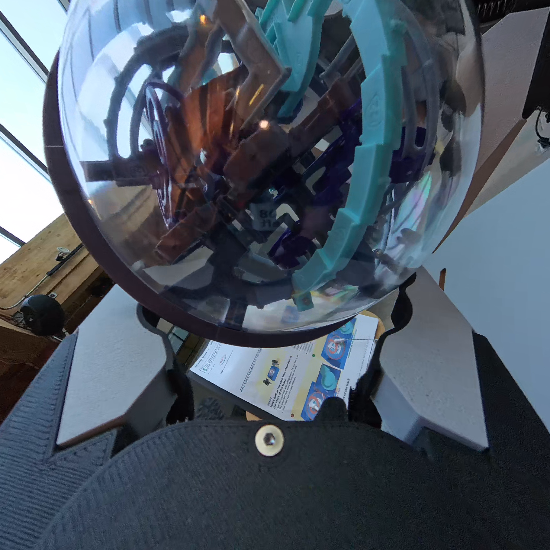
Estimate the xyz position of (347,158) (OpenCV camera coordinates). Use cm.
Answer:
(2.3, -3.6, 7.5)

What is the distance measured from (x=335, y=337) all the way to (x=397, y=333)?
0.531m

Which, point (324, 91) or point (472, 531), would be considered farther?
point (324, 91)

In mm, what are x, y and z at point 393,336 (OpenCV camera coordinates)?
(38, 20, 77)

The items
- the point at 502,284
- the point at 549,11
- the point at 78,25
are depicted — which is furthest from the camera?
the point at 502,284

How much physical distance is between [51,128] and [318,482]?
11.4 centimetres

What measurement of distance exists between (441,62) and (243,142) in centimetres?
6.4

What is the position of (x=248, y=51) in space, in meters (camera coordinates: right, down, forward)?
(-0.008, -0.066, 0.070)

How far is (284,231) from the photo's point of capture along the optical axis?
0.083 metres

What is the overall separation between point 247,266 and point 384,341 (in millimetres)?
51

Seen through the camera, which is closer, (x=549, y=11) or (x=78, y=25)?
(x=78, y=25)

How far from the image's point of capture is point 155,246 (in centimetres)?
8.2

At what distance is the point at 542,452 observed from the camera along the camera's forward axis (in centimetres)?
5.2

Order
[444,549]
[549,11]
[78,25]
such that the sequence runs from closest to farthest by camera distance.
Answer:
[444,549] → [78,25] → [549,11]

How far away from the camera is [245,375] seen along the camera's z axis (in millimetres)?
569

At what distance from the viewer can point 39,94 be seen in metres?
2.946

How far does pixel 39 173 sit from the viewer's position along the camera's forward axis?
3089 millimetres

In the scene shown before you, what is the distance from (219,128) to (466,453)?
0.341 feet

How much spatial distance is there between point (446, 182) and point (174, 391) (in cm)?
11.3

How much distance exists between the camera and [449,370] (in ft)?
0.222

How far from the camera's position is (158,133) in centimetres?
7.5

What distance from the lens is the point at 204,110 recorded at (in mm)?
74

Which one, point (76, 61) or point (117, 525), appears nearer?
point (117, 525)
